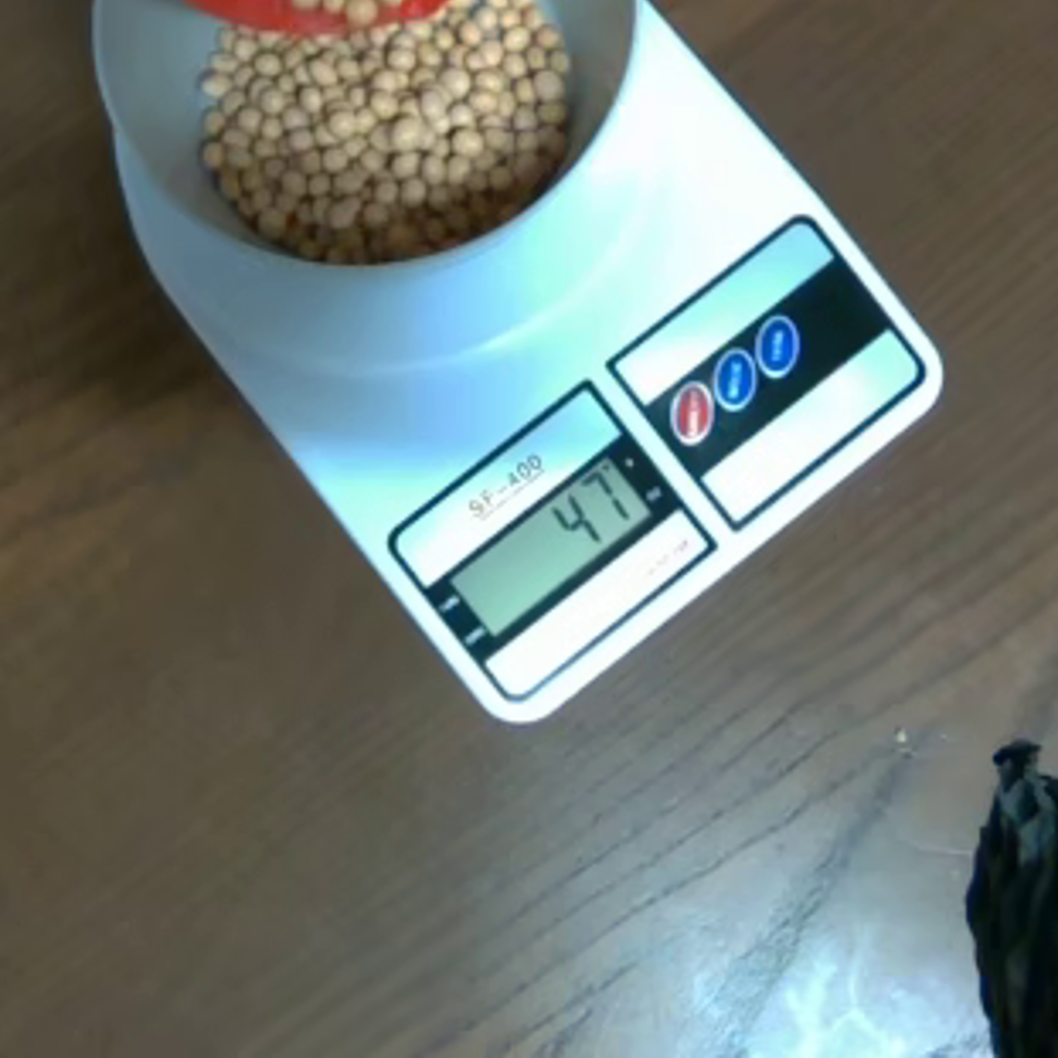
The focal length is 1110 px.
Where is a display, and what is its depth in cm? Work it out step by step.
Position in the image: (586, 518)
Opposite edges: (473, 607), (632, 483)
Size in the image = sqrt((632 - 473)**2 + (607 - 483)**2) = 202 px
True size ~ 5.2 cm
Distance from the camera = focal length * true size / size in the image = 1110 * 5.2 / 202 = 28.6 cm
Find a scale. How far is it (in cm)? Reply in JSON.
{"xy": [566, 399], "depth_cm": 28.7}
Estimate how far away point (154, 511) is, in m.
0.308
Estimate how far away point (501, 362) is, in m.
0.285
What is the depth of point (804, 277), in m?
0.290
